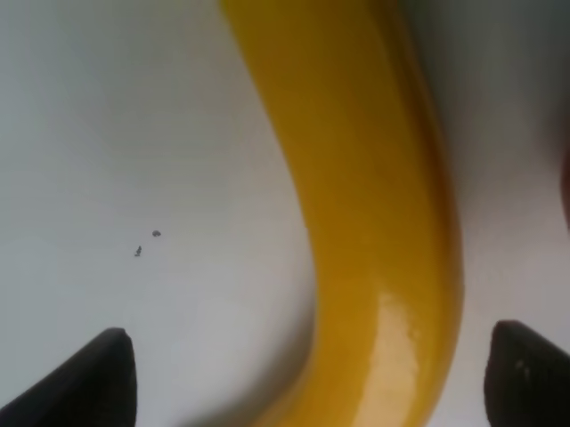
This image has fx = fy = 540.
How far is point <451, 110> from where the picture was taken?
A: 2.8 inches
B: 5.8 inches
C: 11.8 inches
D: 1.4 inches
B

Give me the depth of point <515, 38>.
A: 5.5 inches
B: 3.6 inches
A

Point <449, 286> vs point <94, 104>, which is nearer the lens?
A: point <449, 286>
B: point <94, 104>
A

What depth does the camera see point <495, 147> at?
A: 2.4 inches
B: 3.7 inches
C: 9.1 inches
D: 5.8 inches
D

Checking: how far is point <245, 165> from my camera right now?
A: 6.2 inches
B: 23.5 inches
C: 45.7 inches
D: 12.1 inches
A

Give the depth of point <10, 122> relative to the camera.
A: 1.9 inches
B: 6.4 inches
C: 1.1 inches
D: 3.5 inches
B

